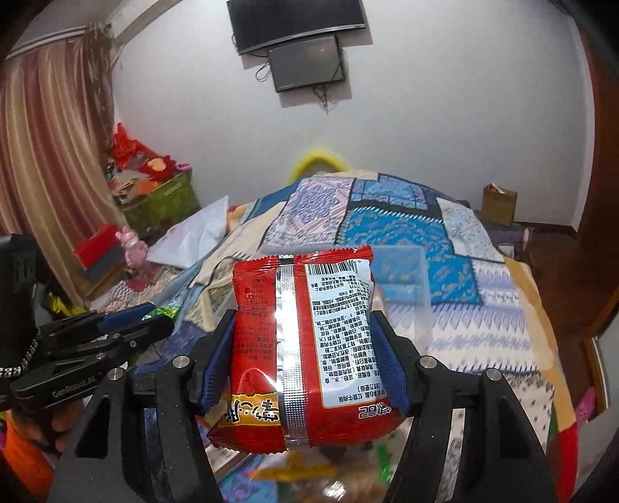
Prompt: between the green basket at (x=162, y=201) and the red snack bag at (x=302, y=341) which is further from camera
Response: It would be the green basket.

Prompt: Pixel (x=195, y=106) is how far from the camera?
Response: Maybe 129.3 cm.

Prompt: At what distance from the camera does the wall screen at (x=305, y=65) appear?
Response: About 96.2 cm from the camera.

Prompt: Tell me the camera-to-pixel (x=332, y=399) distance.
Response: It's about 8.0 cm away.

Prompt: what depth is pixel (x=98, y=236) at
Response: 85.1 cm from the camera.

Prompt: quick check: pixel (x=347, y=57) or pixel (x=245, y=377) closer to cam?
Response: Pixel (x=245, y=377) is closer to the camera.

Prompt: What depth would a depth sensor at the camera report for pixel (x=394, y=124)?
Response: Roughly 112.1 cm.

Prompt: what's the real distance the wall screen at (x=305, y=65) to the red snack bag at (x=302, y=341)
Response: That's roughly 135.2 cm.

